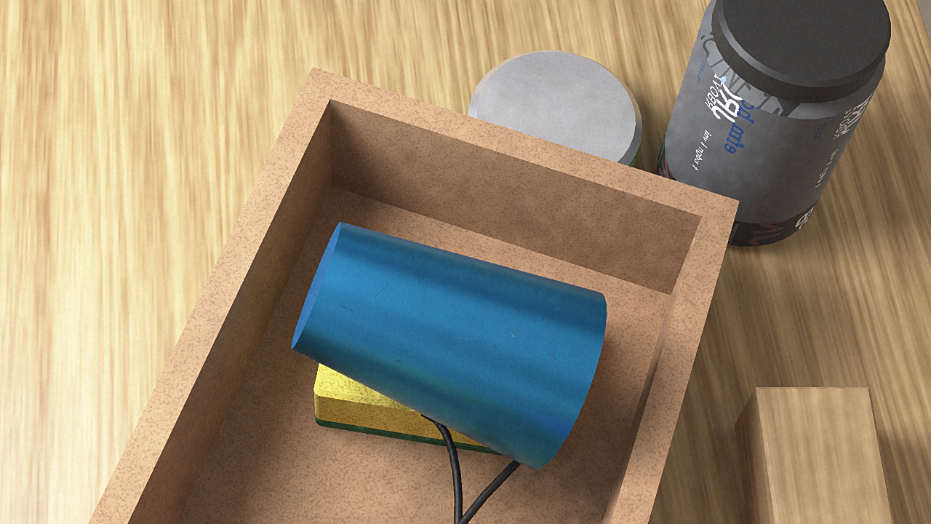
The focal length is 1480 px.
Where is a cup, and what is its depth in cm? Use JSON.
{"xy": [456, 338], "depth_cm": 55.7}
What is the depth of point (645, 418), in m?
0.59
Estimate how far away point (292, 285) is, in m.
0.69
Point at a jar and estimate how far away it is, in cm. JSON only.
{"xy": [773, 105], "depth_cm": 62.4}
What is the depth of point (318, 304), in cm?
55.5
